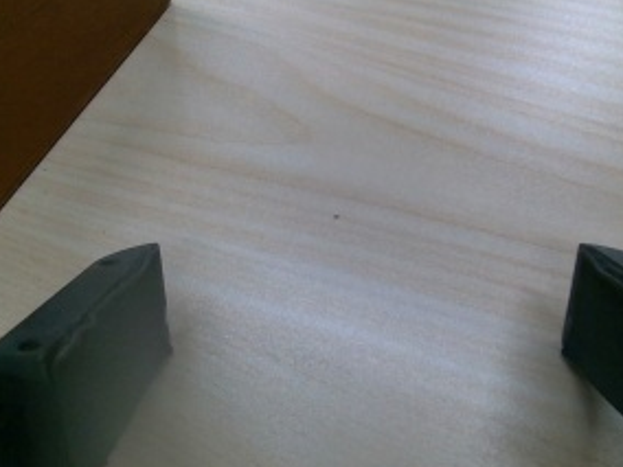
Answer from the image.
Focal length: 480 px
[request] i need the depth for the point at (180, 325)
[reply] Approx. 10.6 cm
[request] For the point at (47, 163) and the point at (529, 413), which is farther from the camera?
[reply] The point at (47, 163)
[request] Measure the straight-line distance from the point at (180, 325) to the point at (582, 64).
[reply] Approx. 13.5 cm
[request] Between the point at (582, 64) and the point at (365, 255), which is nearer the lens?
[reply] The point at (365, 255)
